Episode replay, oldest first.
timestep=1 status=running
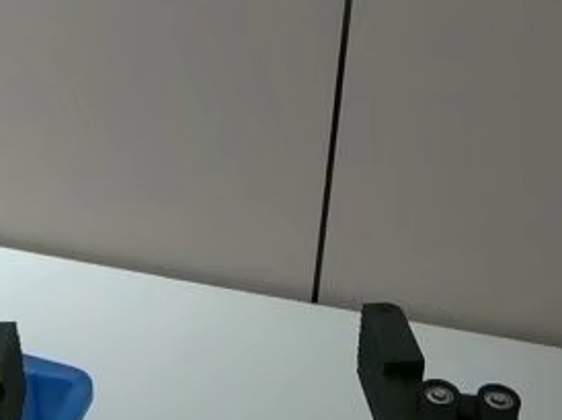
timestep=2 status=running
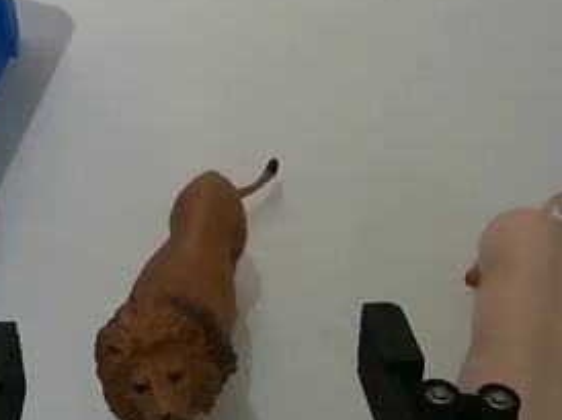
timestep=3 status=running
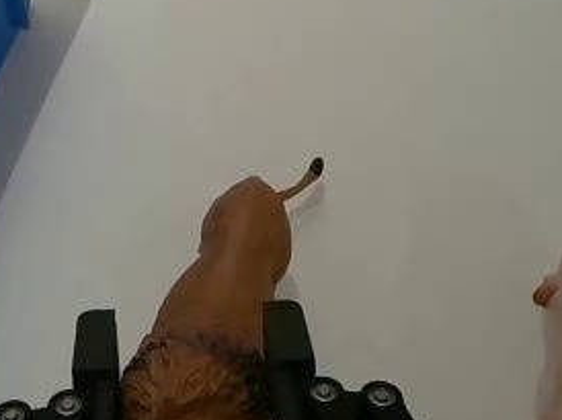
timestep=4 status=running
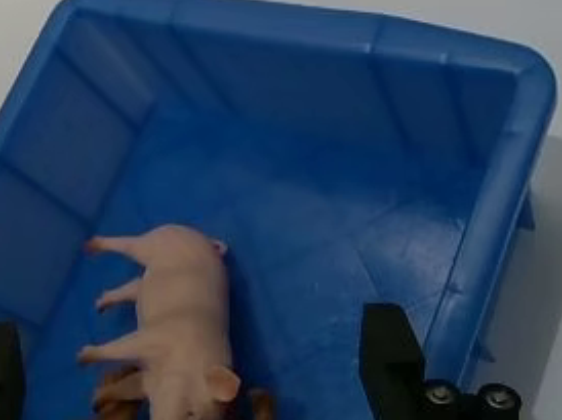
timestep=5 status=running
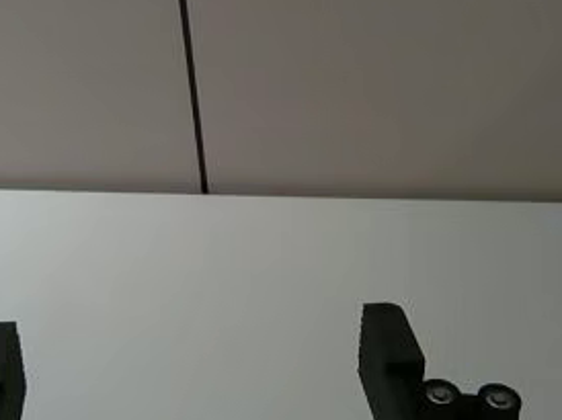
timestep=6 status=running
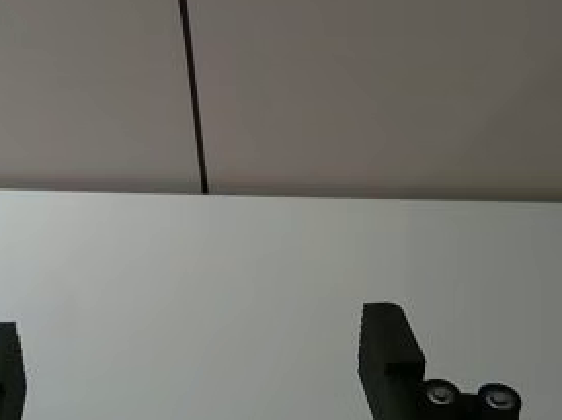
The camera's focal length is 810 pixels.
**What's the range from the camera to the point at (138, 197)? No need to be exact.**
~22in

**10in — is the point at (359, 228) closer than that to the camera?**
no

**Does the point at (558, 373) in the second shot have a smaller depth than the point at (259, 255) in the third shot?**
no

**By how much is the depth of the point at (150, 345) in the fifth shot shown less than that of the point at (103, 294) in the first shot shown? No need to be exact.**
5in

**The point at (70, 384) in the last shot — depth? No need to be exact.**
~17in

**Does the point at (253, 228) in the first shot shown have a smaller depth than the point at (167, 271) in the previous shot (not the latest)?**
no

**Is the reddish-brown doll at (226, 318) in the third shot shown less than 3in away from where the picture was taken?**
no

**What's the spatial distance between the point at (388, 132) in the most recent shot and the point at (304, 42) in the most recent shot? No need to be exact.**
~3in

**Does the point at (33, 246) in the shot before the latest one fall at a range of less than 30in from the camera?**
yes

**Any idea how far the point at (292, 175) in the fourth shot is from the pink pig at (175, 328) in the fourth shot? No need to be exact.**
~3in

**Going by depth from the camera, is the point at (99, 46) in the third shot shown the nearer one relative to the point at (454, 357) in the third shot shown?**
no

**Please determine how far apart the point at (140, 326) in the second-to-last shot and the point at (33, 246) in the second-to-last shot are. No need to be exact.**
~4in

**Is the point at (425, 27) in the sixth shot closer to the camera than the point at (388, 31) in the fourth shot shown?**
no

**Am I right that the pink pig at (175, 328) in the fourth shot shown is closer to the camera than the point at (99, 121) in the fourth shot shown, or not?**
yes

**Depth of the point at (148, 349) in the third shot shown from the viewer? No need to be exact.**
~6in

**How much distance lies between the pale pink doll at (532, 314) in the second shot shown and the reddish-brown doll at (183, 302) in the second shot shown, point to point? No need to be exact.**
~4in

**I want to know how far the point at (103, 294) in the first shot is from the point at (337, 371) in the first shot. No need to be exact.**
~7in

